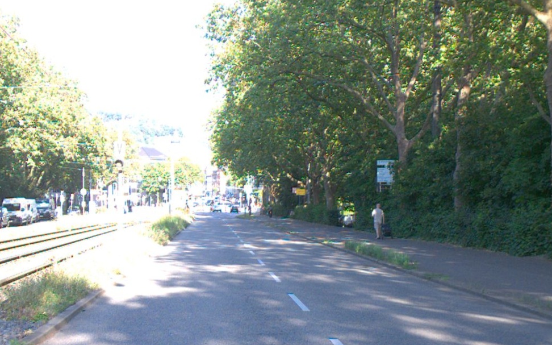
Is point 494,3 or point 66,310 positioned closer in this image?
point 66,310

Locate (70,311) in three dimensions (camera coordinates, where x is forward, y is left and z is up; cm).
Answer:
(1311, 298, -191)

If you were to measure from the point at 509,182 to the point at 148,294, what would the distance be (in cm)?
1537

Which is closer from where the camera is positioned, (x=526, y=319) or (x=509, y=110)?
(x=526, y=319)

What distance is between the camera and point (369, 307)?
50.5ft

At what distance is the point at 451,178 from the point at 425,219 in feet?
8.55

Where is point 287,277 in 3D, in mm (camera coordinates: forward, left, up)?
(21792, -254, -2381)

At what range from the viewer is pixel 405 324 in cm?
1315

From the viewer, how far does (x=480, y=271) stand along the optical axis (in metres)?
22.9

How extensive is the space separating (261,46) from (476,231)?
21899 mm

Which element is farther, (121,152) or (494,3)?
(494,3)

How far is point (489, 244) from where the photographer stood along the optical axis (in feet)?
104

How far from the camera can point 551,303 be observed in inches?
574

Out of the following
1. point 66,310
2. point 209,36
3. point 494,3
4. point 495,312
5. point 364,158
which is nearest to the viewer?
point 66,310

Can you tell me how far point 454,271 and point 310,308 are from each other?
9.19m

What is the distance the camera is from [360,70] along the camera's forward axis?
177 feet

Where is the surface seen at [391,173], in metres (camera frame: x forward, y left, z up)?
(47.39, -5.89, -0.05)

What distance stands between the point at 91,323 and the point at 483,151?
911 inches

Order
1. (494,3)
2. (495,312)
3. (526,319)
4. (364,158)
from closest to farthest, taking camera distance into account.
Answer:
(526,319)
(495,312)
(494,3)
(364,158)

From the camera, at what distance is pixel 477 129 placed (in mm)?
33490

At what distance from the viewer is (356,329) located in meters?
12.4

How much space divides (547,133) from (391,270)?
777 centimetres

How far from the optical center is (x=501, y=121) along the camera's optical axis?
100ft
